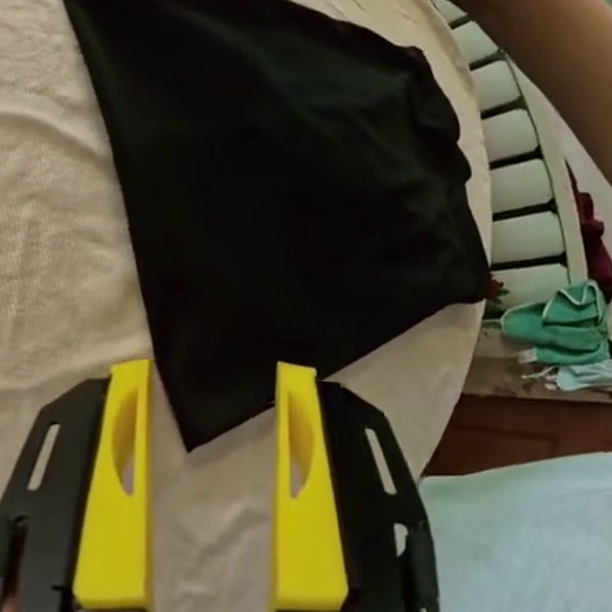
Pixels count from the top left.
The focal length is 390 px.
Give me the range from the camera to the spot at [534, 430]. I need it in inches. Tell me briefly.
Depth: 46.0 inches.
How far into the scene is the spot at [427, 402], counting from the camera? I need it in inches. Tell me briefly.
Looks like 14.5 inches.
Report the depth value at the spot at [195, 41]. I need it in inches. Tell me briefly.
The spot at [195, 41] sits about 7.8 inches away.
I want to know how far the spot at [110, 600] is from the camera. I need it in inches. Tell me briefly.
1.9 inches from the camera.
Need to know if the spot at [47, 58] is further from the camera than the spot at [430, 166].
no
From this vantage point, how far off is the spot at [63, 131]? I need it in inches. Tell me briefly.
About 6.0 inches from the camera.
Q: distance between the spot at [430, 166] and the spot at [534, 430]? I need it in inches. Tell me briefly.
It's about 45.4 inches.
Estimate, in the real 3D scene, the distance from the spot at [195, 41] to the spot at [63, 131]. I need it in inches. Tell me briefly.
It's about 3.9 inches.
